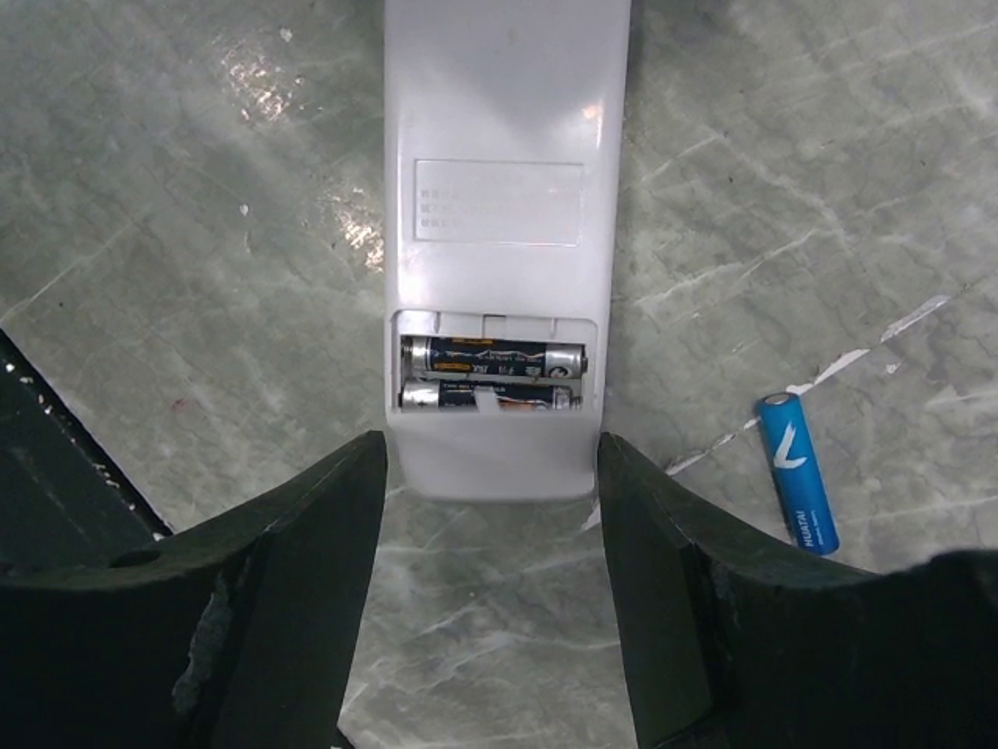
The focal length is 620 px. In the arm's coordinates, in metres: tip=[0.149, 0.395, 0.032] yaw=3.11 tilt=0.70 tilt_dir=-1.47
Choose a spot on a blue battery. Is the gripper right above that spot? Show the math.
Blue battery: at (782, 412)
Spot straight below the gripper: (488, 447)
Gap right in the image: about 0.072 m
Gap up in the image: about 0.008 m
Image right, in the arm's axes = (cos(yaw), sin(yaw)) = (cos(3.11), sin(3.11)) = (-1.000, 0.032)
Image up, in the arm's axes = (-sin(yaw), cos(yaw)) = (-0.032, -1.000)
Move = gap right * image right + gap up * image up = 0.072 * (-1.000, 0.032) + 0.008 * (-0.032, -1.000) = (-0.072, -0.006) m
Target = tip + move = (0.149, 0.395) + (-0.072, -0.006) = (0.077, 0.389) m
Distance to move = sqrt((-0.072)^2 + (-0.006)^2) = 0.072 m
Lined up (within 0.02 m)? 0.072 >= 0.02, so no
